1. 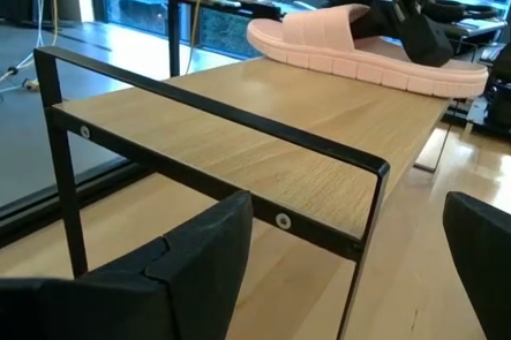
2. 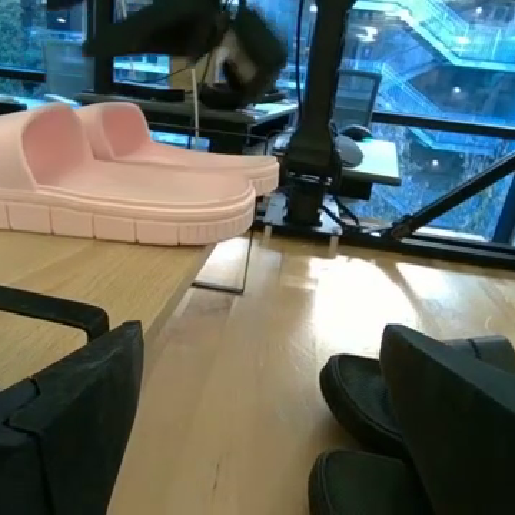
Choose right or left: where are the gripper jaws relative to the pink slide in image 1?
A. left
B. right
A

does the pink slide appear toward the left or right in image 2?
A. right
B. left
B

